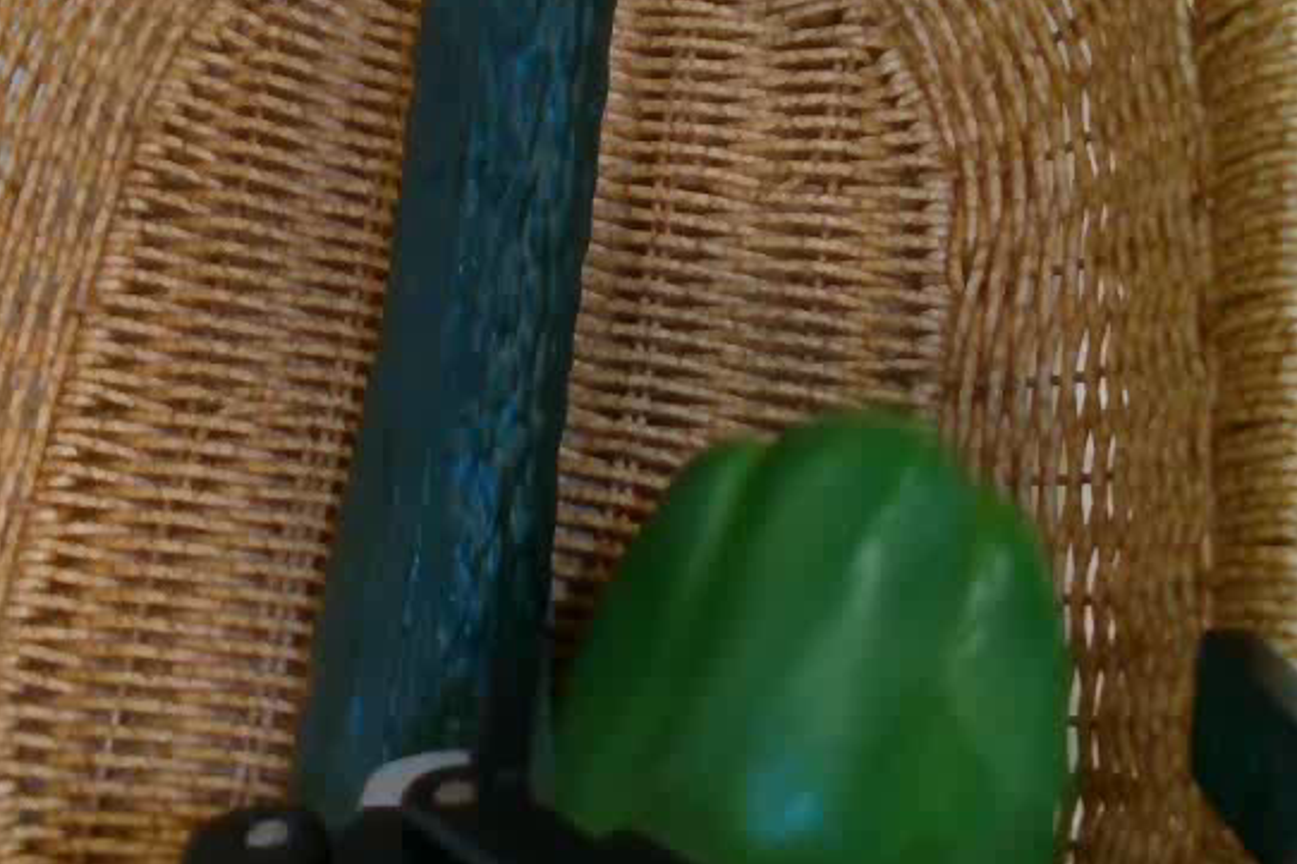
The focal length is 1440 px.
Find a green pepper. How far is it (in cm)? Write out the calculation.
Pixel: (814, 697)
Endpoints: (573, 666), (1068, 666)
Size in pixels = 1068 - 573 = 495 px
Actual size: about 7.7 cm
Depth = focal length * actual size / size in pixels = 1440 * 7.7 / 495 = 22.4 cm
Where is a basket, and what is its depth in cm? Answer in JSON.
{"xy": [967, 130], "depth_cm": 29.3}
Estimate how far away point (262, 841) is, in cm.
12.1
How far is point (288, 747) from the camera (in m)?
0.267
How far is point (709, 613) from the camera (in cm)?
21.6
